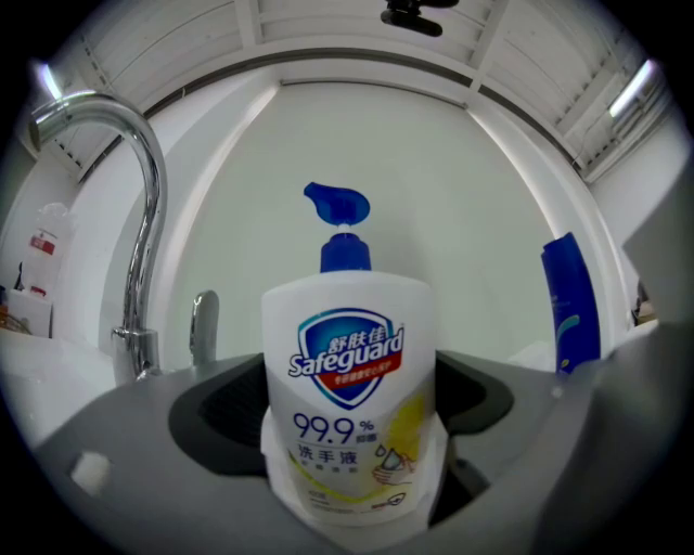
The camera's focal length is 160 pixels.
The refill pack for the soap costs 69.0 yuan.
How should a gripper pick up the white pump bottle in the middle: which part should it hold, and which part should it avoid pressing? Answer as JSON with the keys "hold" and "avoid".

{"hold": "the body", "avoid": "the pump head"}

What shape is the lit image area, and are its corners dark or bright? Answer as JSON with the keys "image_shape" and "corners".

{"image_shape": "round", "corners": "dark"}

Which lies at the greater depth: the spot at 457,168 or the bottle @ 348,379?

I'd go with the spot at 457,168.

Now find how far the bottle @ 348,379 is from the spot at 444,171.

Straight line: 0.664 meters.

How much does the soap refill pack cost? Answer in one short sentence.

The refill pack costs 69.0 yuan.

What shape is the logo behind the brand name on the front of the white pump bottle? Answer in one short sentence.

The logo is shaped like a shield.

